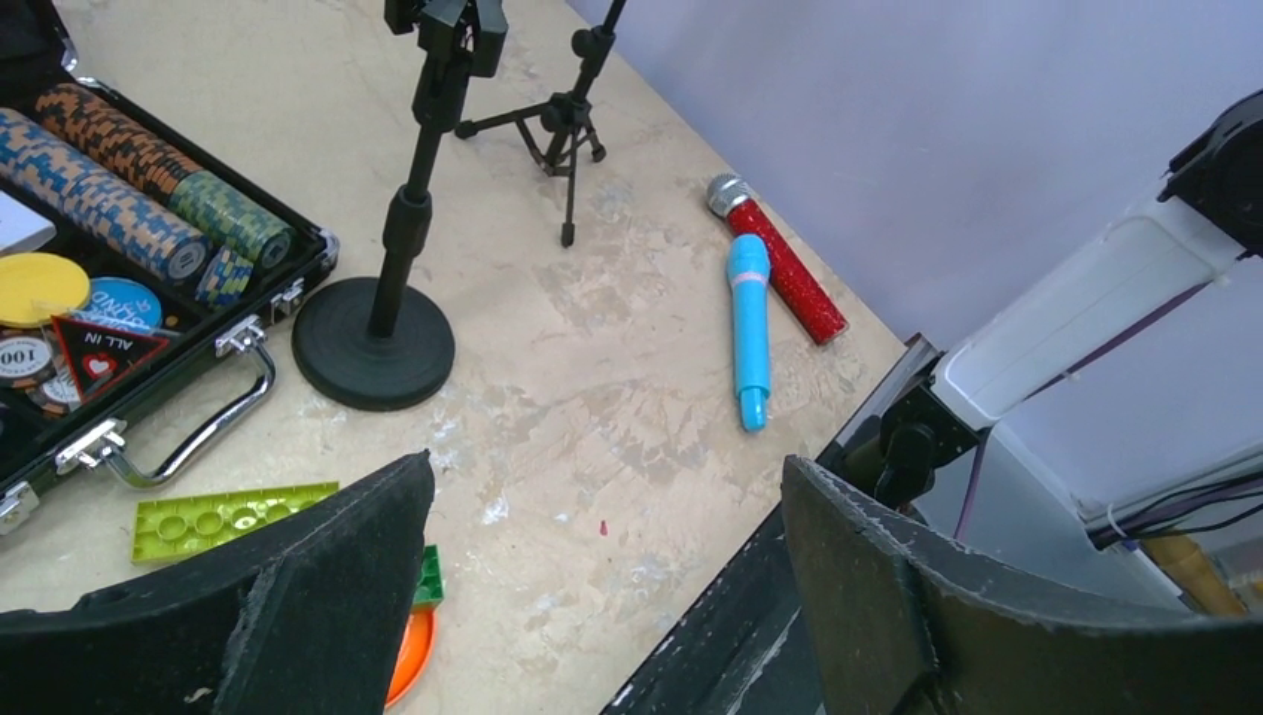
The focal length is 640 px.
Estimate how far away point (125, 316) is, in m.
0.379
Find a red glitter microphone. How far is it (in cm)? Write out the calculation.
Pixel: (730, 200)
Endpoints: (714, 179), (837, 335)
Size in the image = √((837 - 714)² + (335 - 179)²) = 199 px
Actual size ≈ 23.0 cm
Depth = focal length × actual size / size in the image = 640 × 23.0 / 199 = 74.0 cm
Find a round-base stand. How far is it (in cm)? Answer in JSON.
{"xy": [374, 373], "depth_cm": 43.6}
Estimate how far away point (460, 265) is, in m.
0.543
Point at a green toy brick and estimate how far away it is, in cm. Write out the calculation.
Pixel: (432, 599)
Endpoints: (426, 608), (437, 552)
Size in the image = √((437 - 426)² + (608 - 552)²) = 57 px
Actual size ≈ 3.0 cm
Depth = focal length × actual size / size in the image = 640 × 3.0 / 57 = 33.7 cm
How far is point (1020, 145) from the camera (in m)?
0.663
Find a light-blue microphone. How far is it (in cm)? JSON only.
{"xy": [748, 256], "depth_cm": 68.1}
